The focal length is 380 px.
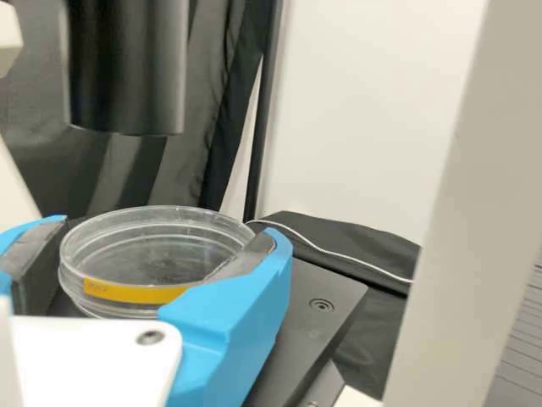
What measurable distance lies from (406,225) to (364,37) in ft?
1.19

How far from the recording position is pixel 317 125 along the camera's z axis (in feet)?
2.60

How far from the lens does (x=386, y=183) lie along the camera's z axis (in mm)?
746

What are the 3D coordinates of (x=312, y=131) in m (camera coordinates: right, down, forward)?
(0.088, -0.151, 0.800)

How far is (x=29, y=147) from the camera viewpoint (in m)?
0.67

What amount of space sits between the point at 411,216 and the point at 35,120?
0.70 metres

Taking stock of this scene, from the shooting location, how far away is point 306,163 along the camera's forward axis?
2.706ft

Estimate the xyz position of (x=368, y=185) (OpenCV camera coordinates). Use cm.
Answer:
(19.6, -3.6, 76.5)

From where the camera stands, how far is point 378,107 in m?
0.72

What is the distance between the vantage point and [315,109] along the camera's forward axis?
0.79 metres

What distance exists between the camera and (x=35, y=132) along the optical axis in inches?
26.06

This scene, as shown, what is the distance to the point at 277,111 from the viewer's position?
0.84 meters

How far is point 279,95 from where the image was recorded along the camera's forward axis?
82.3 centimetres

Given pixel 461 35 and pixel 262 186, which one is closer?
pixel 461 35

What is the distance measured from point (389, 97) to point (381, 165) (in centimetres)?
12.8

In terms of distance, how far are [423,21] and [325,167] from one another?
312 millimetres

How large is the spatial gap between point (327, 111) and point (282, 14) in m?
0.21

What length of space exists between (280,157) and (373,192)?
22.2 cm

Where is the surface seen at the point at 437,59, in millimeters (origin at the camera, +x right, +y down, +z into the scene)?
(282, -242, 650)

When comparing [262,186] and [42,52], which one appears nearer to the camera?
[42,52]
